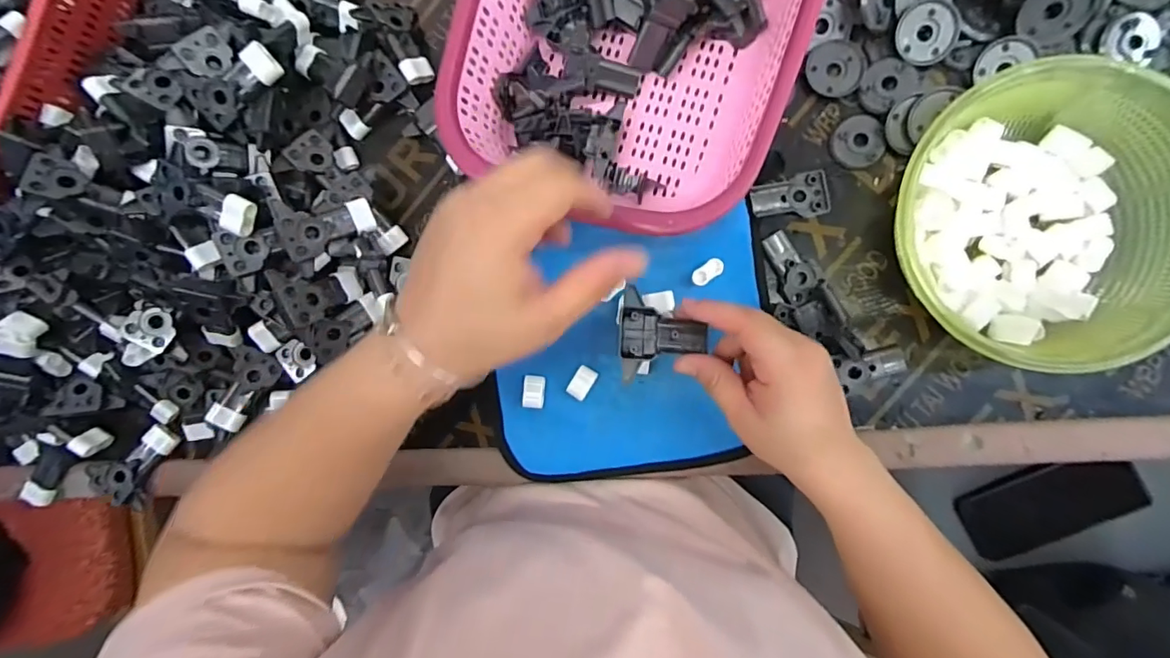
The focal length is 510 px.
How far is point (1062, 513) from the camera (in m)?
0.54
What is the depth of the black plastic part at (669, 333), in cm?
32.0
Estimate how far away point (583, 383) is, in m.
0.41
